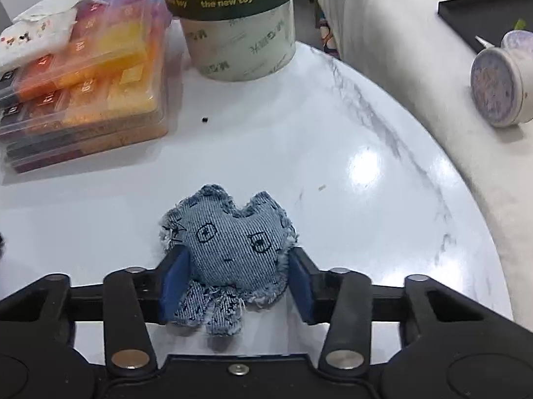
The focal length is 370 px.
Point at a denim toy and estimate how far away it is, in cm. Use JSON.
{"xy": [237, 248], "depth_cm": 14.2}
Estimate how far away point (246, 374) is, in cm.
5.4
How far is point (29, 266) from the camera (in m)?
0.188
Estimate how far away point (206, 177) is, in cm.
21.0
